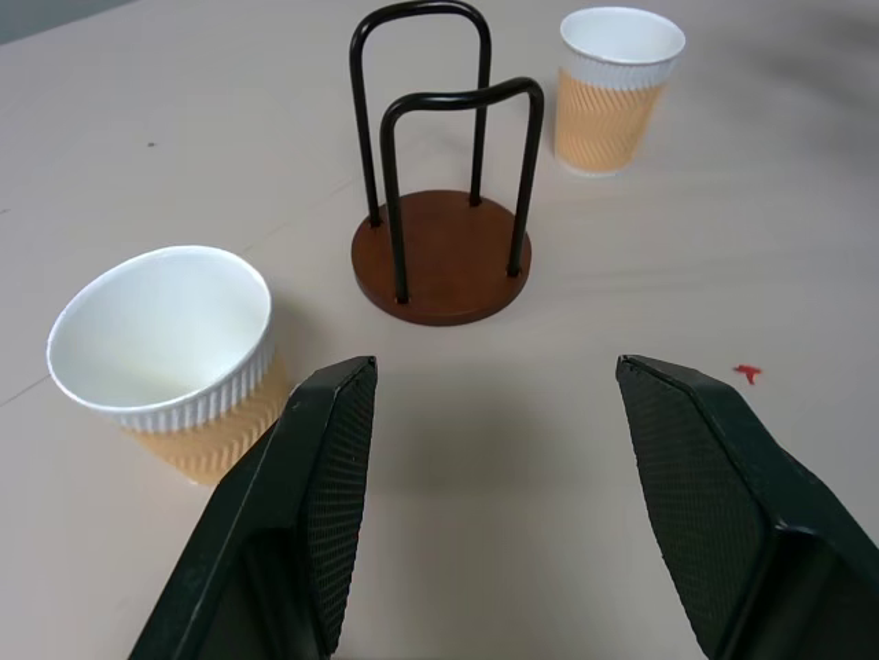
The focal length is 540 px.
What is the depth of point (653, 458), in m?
0.09
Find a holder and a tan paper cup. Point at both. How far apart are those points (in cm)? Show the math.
Holder: at (453, 274), depth ~ 30.9 cm
Tan paper cup: at (599, 120), depth ~ 33.5 cm
Offset in the image plane ~ 13.5 cm
Depth offset = 33.5 - 30.9 = 2.6 cm
Total distance = sqrt(offset in the image plane**2 + depth offset**2) = sqrt(13.5**2 + 2.6**2) = 13.7 cm
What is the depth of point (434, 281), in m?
0.31
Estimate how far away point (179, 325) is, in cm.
22.5
